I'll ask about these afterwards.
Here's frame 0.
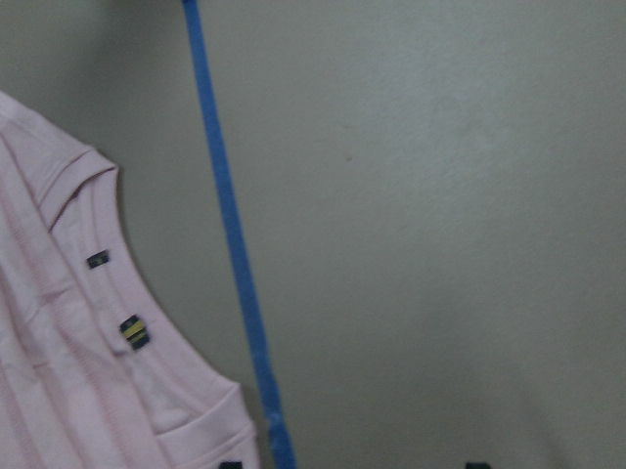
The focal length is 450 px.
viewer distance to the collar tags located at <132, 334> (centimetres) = 24.4
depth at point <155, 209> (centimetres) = 26.7
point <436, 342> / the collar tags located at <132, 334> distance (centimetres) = 15.9
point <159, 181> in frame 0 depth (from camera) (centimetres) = 27.3
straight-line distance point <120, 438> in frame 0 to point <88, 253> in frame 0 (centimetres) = 10.5
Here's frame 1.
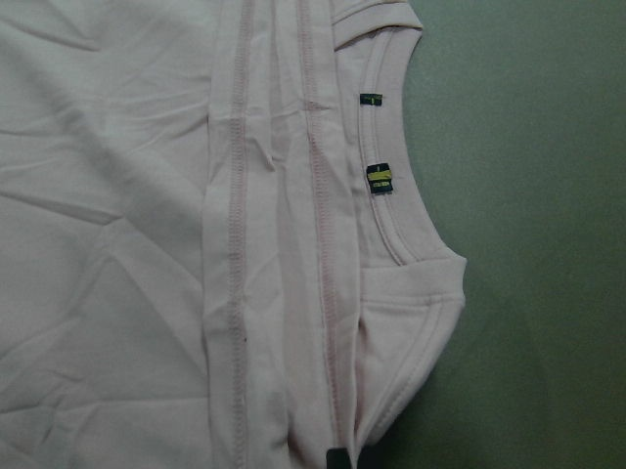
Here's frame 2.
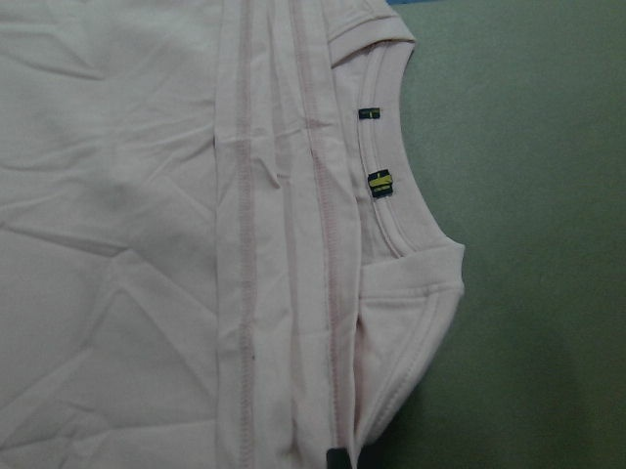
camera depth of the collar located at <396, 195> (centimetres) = 23.4
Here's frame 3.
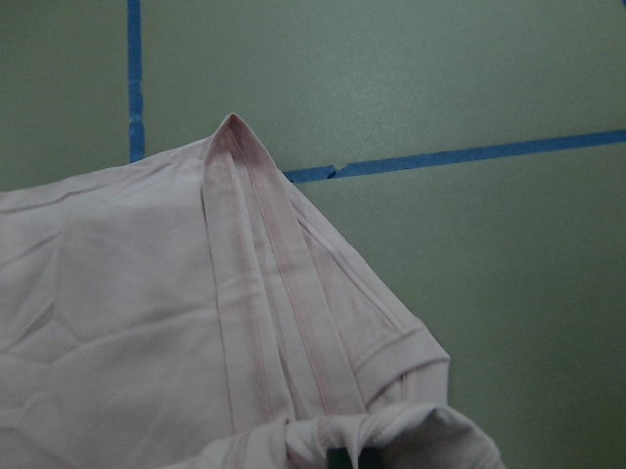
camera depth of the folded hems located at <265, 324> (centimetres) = 26.1
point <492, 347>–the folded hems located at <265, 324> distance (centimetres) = 13.1
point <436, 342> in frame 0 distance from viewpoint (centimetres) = 21.8
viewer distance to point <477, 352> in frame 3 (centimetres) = 25.8
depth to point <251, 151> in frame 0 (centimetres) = 26.8
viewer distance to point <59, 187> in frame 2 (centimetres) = 24.6
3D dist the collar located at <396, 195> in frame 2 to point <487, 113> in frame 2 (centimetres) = 7.7
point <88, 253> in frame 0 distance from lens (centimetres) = 26.5
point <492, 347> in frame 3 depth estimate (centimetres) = 26.0
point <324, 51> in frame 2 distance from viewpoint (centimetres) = 26.6
